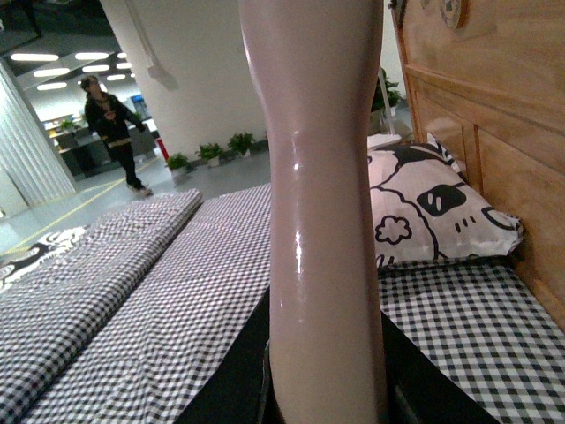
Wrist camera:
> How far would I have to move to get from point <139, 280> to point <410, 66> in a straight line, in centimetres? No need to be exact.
Approx. 115 centimetres.
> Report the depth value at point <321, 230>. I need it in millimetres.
Approx. 75 millimetres.
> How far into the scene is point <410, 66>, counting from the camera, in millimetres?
Approx. 1173 millimetres.
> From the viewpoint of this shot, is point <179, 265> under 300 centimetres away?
Yep.
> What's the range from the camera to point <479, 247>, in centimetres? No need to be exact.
Approx. 65 centimetres.
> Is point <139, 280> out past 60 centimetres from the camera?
Yep.
